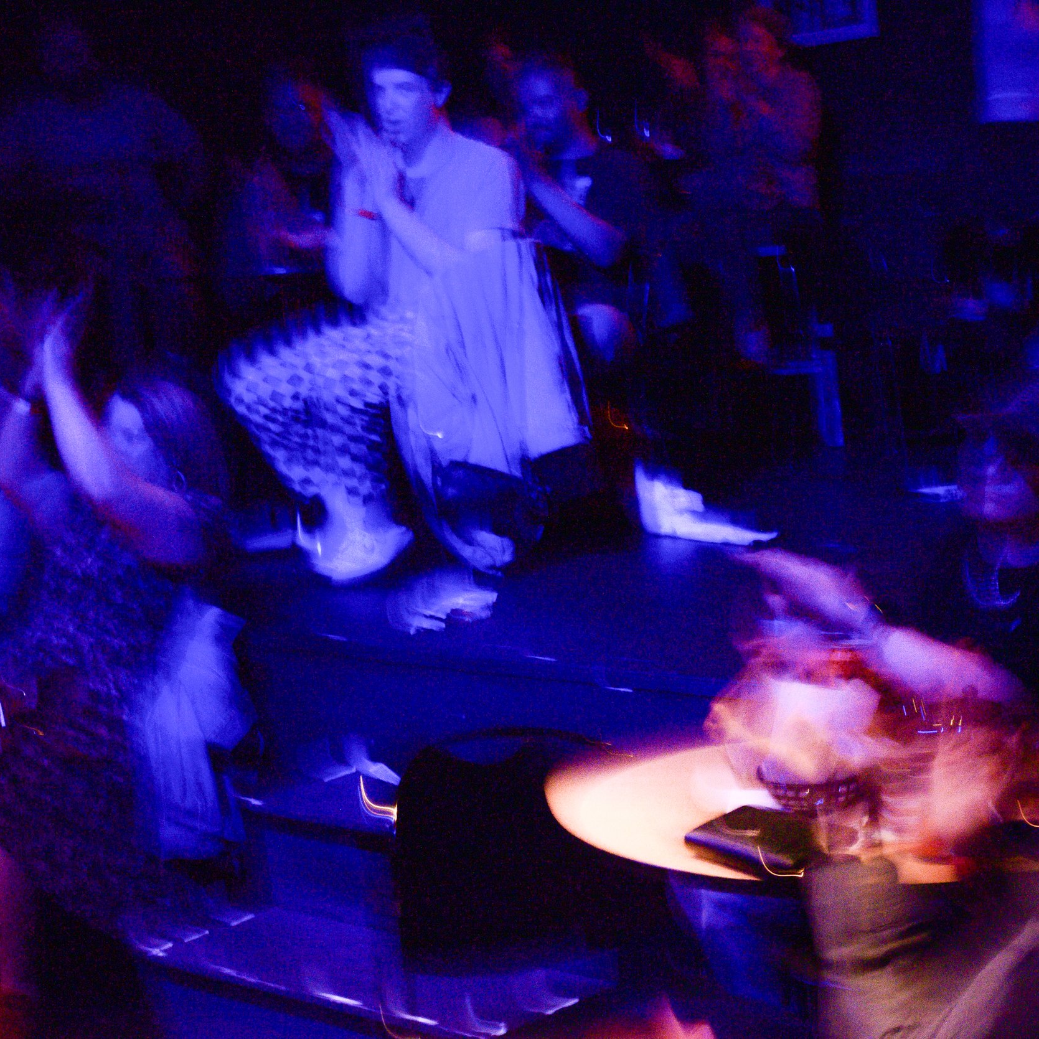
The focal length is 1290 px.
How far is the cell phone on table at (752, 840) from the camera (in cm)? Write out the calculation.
Edges: (692, 829), (801, 874)
True size ≈ 14.1 cm
Size in pixels = √((801 − 692)² + (874 − 829)²) = 118 px
Distance = focal length × true size / size in pixels = 1290 × 14.1 / 118 = 154.1 cm
